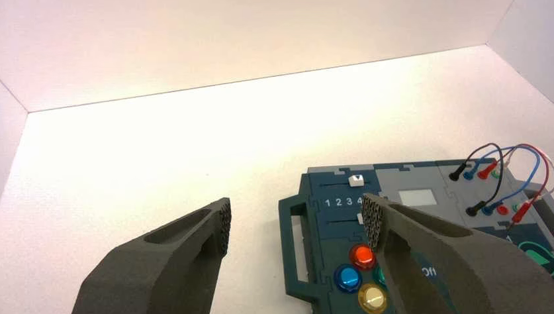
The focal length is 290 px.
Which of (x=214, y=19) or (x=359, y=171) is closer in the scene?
(x=359, y=171)

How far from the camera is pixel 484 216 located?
0.374 metres

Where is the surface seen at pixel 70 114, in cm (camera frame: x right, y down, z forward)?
(-41.7, -8.5, 57.3)

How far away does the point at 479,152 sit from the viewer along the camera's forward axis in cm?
54.0

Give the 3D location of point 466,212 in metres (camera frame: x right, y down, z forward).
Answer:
(0.252, 0.073, 0.376)

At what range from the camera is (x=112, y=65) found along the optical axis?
537 mm

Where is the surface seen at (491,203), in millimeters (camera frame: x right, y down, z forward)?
(287, 63, 379)

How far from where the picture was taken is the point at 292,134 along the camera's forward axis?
1.829ft

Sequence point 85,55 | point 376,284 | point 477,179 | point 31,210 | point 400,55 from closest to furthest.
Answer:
point 376,284, point 477,179, point 31,210, point 85,55, point 400,55

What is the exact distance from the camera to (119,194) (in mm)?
479

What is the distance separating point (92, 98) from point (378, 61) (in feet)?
2.099

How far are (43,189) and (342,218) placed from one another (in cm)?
49.4

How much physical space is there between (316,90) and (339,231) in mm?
362

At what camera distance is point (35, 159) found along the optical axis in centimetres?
51.3

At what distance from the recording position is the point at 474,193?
393mm

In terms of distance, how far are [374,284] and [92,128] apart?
0.561 metres

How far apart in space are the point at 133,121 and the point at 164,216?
0.224m

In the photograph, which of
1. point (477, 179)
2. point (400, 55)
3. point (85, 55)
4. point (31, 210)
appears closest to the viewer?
point (477, 179)

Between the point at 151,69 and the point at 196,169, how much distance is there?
229mm

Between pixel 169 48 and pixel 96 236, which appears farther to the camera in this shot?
pixel 169 48

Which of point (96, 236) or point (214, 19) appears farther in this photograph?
point (214, 19)

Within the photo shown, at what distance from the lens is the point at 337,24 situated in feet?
1.932

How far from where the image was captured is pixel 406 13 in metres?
0.608
